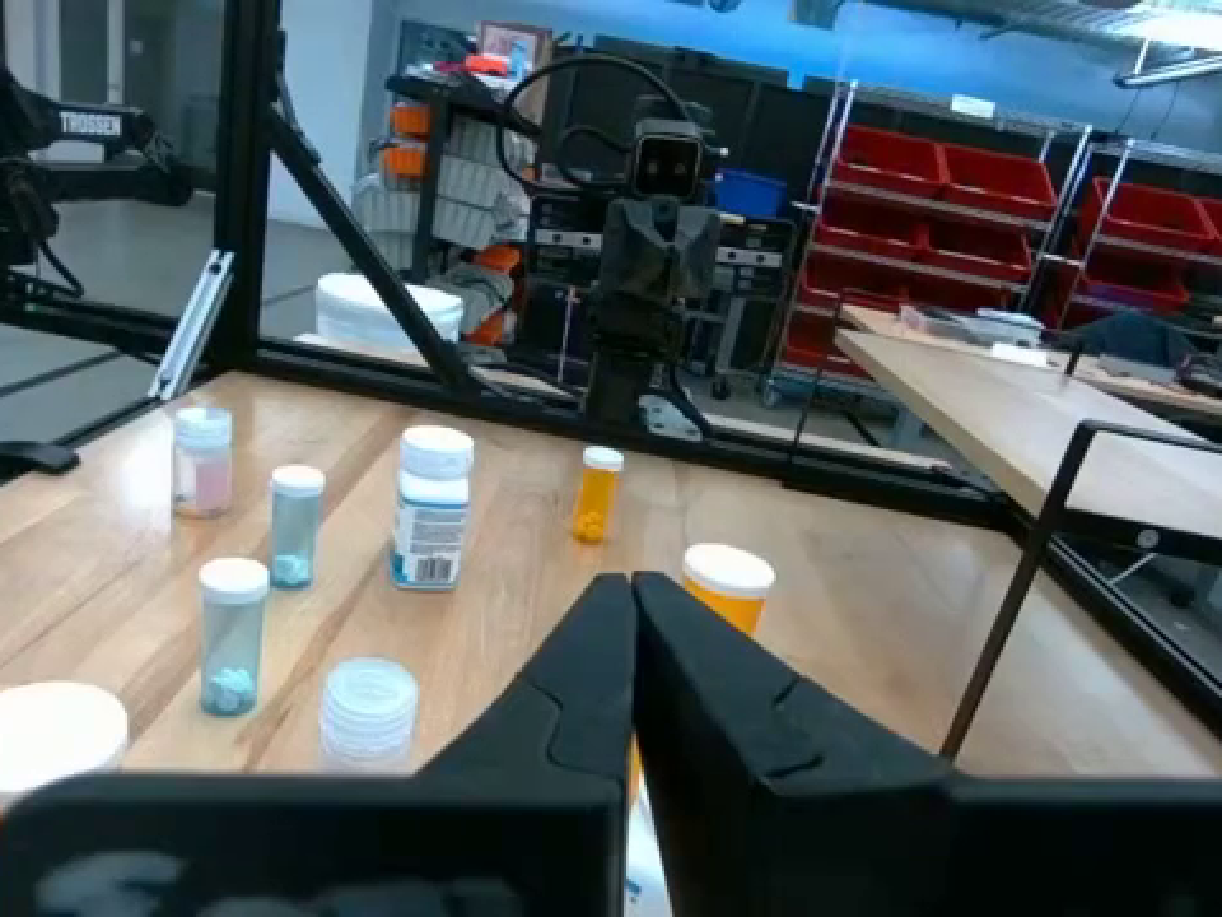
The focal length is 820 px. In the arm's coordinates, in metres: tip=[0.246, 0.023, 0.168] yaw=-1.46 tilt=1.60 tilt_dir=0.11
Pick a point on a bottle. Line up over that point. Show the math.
Bottle: pixel (436, 449)
Where the gripper would land: below the image
Error right in the image ≈ -0.053 m
Error up in the image ≈ 0.318 m
Image right, in the arm's axes = (cos(yaw), sin(yaw)) = (cos(-1.46), sin(-1.46)) = (0.111, -0.994)
Image up, in the arm's axes = (-sin(yaw), cos(yaw)) = (0.994, 0.111)
Move = error right · image right + error up · image up = -0.053 · (0.111, -0.994) + 0.318 · (0.994, 0.111) = (0.310, 0.088) m
New position = tip + move = (0.246, 0.023) + (0.310, 0.088) = (0.556, 0.111) m
Length of the move = √(0.310² + 0.088²) = 0.322 m
Lined up before moving (within 0.02 m)? 0.322 ≥ 0.02, so no
